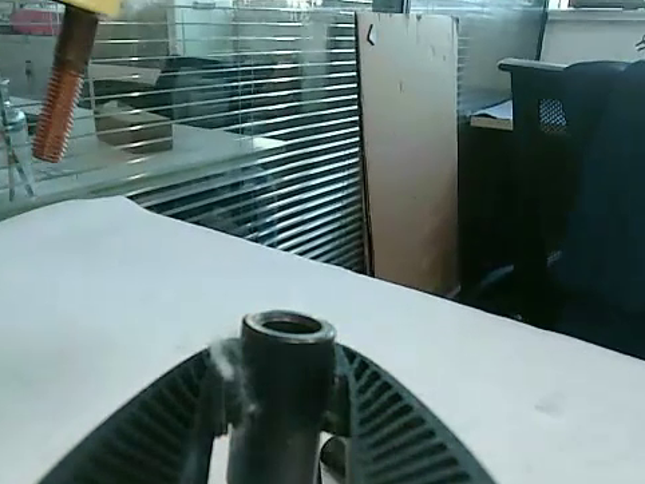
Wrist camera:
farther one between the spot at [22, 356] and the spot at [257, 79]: the spot at [257, 79]
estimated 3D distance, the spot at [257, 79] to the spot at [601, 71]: 0.708 m
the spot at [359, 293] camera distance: 0.521 m
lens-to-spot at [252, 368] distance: 0.120 m
